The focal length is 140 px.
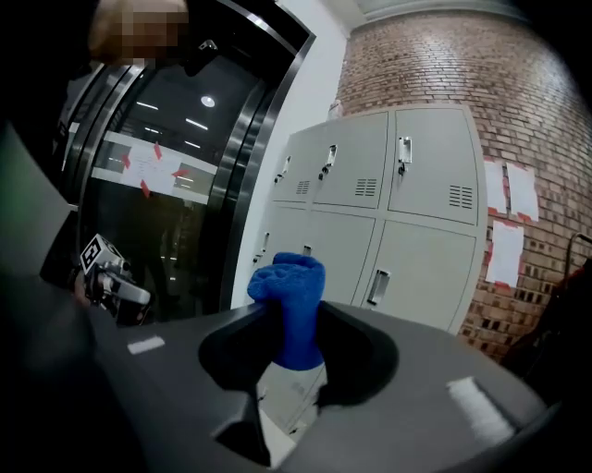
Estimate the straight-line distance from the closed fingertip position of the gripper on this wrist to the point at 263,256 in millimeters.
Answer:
532

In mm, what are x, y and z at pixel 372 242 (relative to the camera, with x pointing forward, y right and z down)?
(325, 186, 21)

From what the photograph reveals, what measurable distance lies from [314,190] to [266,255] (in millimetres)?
337

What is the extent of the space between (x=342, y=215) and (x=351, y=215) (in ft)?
0.093

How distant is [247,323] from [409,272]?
1.092 ft

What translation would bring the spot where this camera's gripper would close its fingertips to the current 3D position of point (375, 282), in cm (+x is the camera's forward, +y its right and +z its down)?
(19.6, 19.2, 6.3)

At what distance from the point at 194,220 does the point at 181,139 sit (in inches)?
15.28

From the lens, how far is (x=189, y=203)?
0.527 meters

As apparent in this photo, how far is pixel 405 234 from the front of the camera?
0.901 ft

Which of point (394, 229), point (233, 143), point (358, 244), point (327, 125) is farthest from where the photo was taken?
point (233, 143)

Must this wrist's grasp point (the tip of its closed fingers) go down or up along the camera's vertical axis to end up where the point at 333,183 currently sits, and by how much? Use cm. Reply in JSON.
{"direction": "up", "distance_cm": 21.9}

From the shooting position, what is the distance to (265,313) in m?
0.085

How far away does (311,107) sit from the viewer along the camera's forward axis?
62.4 centimetres

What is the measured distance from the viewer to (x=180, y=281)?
0.548 meters

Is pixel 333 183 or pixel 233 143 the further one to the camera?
pixel 233 143

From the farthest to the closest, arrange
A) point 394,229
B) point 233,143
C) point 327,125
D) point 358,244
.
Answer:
point 233,143
point 327,125
point 358,244
point 394,229

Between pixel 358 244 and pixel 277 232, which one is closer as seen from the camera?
pixel 358 244

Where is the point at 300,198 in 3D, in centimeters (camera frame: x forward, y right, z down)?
(52.3, 0.9, -13.8)

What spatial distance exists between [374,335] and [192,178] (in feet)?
2.481

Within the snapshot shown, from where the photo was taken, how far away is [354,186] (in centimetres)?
38.1

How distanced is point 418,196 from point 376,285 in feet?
0.778

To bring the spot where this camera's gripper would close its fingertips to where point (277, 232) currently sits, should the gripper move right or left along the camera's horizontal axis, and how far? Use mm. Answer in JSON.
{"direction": "left", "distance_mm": 76}

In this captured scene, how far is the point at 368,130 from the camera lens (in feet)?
1.207

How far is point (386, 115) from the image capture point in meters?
0.327

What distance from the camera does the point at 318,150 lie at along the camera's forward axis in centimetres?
50.0

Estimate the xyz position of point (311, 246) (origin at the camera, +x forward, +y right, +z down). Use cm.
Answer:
(45.0, 4.3, 3.9)

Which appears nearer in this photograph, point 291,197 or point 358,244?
point 358,244
